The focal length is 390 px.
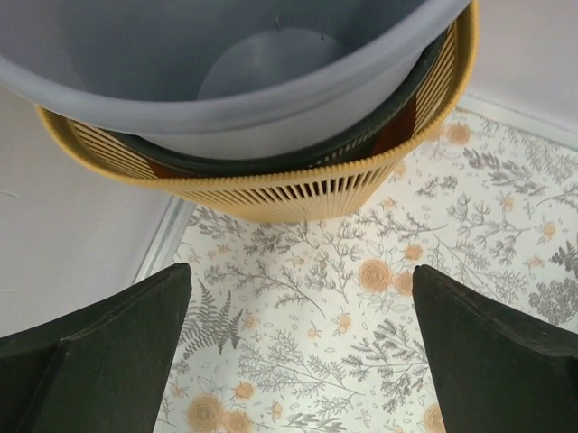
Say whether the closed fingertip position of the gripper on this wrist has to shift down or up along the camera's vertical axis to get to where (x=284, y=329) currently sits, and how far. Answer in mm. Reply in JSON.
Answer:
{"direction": "down", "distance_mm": 118}

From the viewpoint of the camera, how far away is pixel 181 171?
0.214 metres

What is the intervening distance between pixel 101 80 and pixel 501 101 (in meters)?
0.458

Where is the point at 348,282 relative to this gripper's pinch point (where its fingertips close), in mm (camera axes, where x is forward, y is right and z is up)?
(324, 68, -61)

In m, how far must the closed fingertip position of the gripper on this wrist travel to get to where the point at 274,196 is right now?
0.111

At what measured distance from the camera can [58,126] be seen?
209 mm

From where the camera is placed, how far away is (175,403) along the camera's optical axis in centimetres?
47.3

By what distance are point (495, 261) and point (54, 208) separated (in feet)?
1.555

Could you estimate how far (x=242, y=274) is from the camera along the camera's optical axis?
48.9cm

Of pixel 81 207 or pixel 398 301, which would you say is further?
pixel 398 301

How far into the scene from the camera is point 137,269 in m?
0.506

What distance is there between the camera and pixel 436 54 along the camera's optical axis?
203mm

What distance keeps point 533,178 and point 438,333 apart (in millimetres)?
446

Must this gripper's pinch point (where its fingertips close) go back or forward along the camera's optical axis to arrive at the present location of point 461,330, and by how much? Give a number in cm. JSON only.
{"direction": "back", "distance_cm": 4.8}

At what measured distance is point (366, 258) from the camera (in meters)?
0.475

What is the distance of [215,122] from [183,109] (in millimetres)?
11

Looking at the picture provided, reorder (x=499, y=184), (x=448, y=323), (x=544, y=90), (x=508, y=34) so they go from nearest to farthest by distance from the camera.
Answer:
(x=448, y=323) → (x=508, y=34) → (x=544, y=90) → (x=499, y=184)

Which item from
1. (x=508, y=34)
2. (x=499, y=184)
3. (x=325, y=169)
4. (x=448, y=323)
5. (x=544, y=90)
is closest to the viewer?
(x=448, y=323)

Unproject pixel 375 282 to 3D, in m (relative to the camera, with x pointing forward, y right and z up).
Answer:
(0.469, 0.106, -0.081)

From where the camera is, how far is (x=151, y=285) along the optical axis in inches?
4.58

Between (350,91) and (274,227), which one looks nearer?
(350,91)

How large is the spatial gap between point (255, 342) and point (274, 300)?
55mm

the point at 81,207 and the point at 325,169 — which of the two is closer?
the point at 325,169

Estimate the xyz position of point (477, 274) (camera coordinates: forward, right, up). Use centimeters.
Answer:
(45.8, 22.9, -7.1)

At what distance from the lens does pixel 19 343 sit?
76 mm

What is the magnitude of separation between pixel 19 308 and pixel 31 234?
2.96 inches

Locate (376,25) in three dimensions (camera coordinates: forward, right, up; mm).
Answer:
(347, 79, 173)
